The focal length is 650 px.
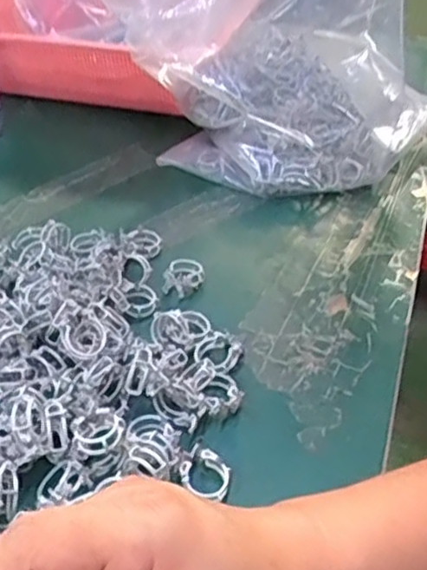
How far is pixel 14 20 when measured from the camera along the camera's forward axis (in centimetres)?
71.0

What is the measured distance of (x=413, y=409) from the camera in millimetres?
1247

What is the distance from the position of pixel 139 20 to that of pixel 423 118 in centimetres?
28.8

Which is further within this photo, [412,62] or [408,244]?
[412,62]

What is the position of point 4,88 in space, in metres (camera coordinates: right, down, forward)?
(-0.216, -0.202, 0.661)

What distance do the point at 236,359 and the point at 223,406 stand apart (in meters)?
0.04

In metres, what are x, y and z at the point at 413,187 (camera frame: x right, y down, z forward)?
(0.168, -0.081, 0.548)

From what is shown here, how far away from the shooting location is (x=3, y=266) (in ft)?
1.51

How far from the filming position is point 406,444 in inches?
47.11

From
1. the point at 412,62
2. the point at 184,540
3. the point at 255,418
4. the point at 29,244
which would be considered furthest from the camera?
the point at 412,62

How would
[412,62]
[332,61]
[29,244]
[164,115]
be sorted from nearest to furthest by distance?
[29,244]
[332,61]
[164,115]
[412,62]

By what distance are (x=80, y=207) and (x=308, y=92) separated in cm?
21.7

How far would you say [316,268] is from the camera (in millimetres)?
473

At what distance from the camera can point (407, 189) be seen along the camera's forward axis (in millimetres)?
546

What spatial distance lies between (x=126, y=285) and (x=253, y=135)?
175mm

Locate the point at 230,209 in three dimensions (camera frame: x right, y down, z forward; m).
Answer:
(0.014, -0.062, 0.531)

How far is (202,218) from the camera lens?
523mm

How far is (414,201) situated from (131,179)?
0.787ft

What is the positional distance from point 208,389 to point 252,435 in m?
0.04

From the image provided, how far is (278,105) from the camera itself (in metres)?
0.54

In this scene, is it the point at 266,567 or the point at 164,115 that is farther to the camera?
the point at 164,115

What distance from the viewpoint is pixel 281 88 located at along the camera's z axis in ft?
1.79

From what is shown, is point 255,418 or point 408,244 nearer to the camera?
point 255,418
